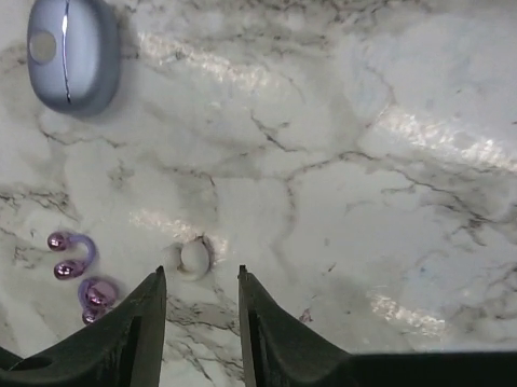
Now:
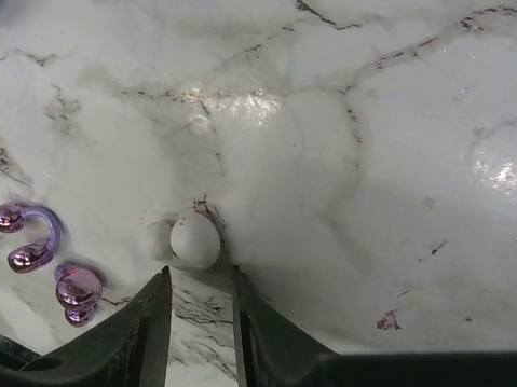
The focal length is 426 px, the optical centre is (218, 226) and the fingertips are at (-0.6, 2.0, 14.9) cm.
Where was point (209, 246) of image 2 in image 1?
[203, 262]
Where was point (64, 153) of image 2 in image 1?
[113, 201]
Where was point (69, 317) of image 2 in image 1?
[86, 318]
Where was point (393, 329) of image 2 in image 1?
[308, 321]
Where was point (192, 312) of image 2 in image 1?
[179, 316]
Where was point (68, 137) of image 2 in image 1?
[119, 191]
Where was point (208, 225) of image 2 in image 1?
[203, 251]
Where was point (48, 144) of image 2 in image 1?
[102, 194]
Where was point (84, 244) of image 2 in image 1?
[109, 264]
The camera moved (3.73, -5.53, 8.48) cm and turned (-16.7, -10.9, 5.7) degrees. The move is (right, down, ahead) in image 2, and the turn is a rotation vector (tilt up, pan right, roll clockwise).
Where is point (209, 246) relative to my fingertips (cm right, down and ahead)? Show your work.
Match in image 1: (203, 262)
Lens distortion: small
Without the rotation = (203, 262) rotated by (16.7, 10.9, -5.7) degrees = (283, 133)
Shift in y = 133 - 246 = -113 px
Pixels from centre = 133 - 226 = -93 px
Depth = (focal length * move down - pixels from centre * move ahead) / shift = (426 * (-5.53) - (-93) * 8.48) / (-113) = (-2355.78 - (-788.64)) / (-113) = -1567.14 / (-113) = 13.9 cm
Right of the camera = (x - centre x) * depth / focal length = (209 - 218) * 13.9 / 426 = -0.3 cm
Down from the camera = (y - centre y) * depth / focal length = (246 - 226) * 13.9 / 426 = 0.7 cm
Offset = (right, down, depth) - fingertips = (-0.3, 0.7, 13.9) - (-0.6, 2.0, 14.9) = (0.3, -1.3, -1.0) cm
Between the fingers? maybe
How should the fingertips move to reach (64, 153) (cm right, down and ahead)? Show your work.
Match in image 1: (113, 201)
Lens distortion: small
Without the rotation = (113, 201) rotated by (16.7, 10.9, -5.7) degrees = (185, 80)
Shift in x = 185 - 64 = 121 px
Pixels from centre = 185 - 218 = -33 px
Depth = (focal length * move right - pixels from centre * move ahead) / shift = (426 * 3.73 - (-33) * 8.48) / 121 = (1588.98 - (-279.84)) / 121 = 1868.82 / 121 = 15.4 cm
Right of the camera = (x - centre x) * depth / focal length = (64 - 218) * 15.4 / 426 = -5.6 cm
Down from the camera = (y - centre y) * depth / focal length = (153 - 226) * 15.4 / 426 = -2.6 cm
Offset = (right, down, depth) - fingertips = (-5.6, -2.6, 15.4) - (-0.6, 2.0, 14.9) = (-5.0, -4.6, 0.5) cm
Between the fingers? no
